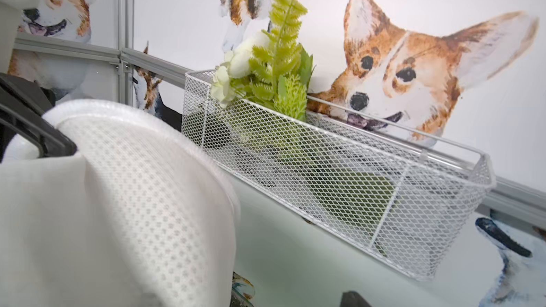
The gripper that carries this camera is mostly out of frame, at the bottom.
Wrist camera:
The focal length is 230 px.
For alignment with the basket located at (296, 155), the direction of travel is right.
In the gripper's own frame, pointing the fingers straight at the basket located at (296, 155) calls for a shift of 5.3 cm to the right and 3.1 cm down.
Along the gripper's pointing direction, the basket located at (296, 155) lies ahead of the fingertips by 21.6 cm.
